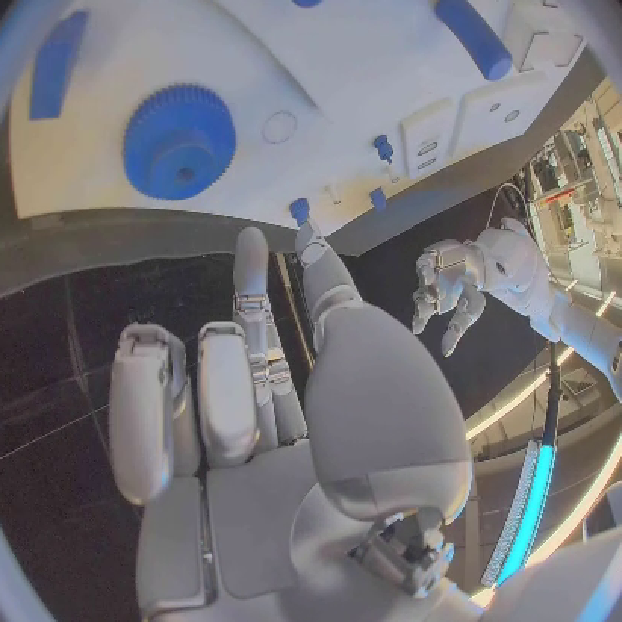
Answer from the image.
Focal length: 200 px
Input: For this image, is point [167, 212] less than 11 inches away from the camera? Answer yes or no.
Output: Yes.
Input: How far is point [144, 285] to point [475, 418]? Tell me briefly.
Output: Just about 141.7 inches.
Input: Estimate the camera's range to point [353, 135]. Tell me briefly.
Output: 5.8 inches.
Input: Compute the depth of point [410, 176] in camera coordinates. Tell me briefly.
Output: Roughly 9.5 inches.
Input: What is the distance between point [167, 212] and point [454, 356], measured point to point? Tell me briefly.
Output: I'd say 53.8 inches.
Input: Let me know the depth of point [144, 285]. Tell me briefly.
Output: That's 21.8 inches.
Input: Can you tell how far point [326, 186] is from the camera? Tell me briefly.
Output: Somewhere near 8.4 inches.
